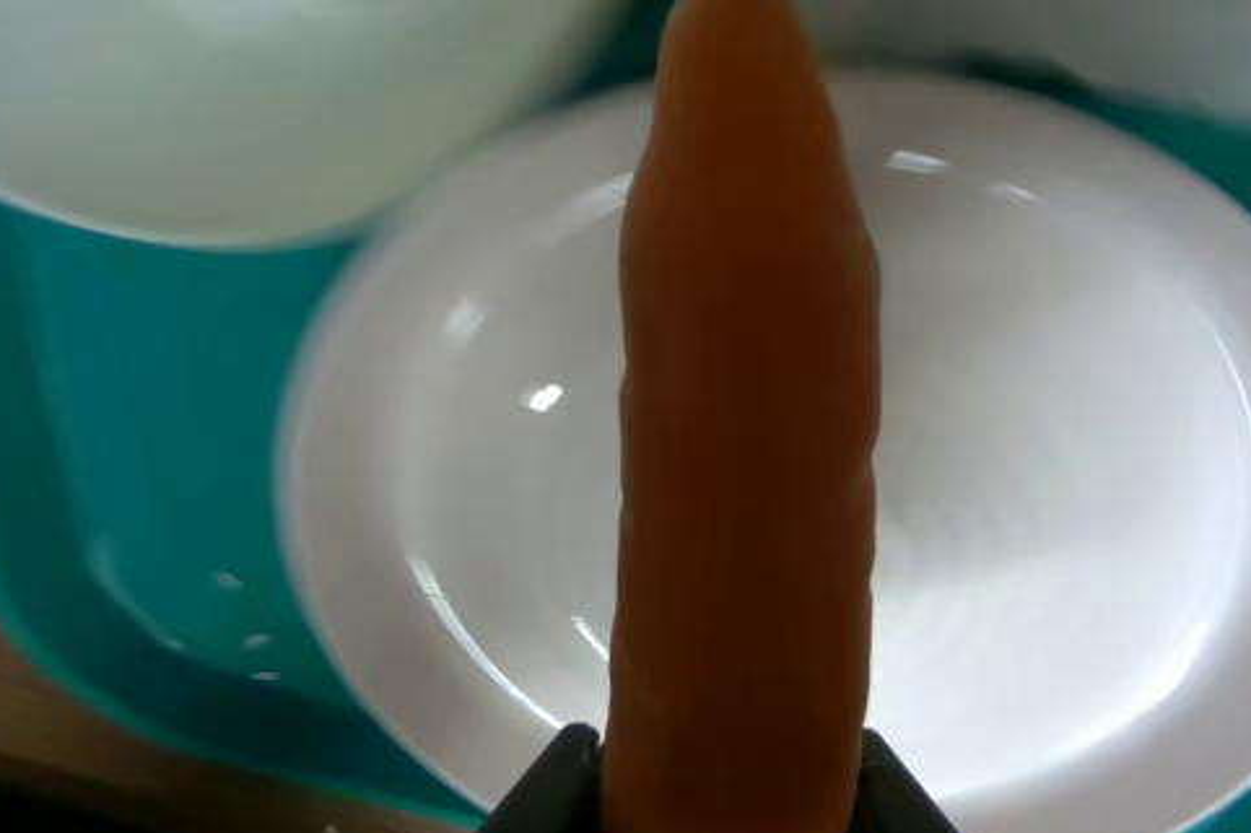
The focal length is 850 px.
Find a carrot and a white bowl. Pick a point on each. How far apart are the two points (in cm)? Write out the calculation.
Carrot: at (748, 276), depth ≈ 6.9 cm
White bowl: at (1135, 463), depth ≈ 14.5 cm
Gap across the image ≈ 7.1 cm
Depth gap = 14.5 − 6.9 = 7.6 cm
Straight-line distance = √(gap across the image² + depth gap²) = √(7.1² + 7.6²) = 10.4 cm
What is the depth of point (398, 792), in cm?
20.9
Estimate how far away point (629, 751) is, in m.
0.076
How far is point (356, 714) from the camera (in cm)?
21.3
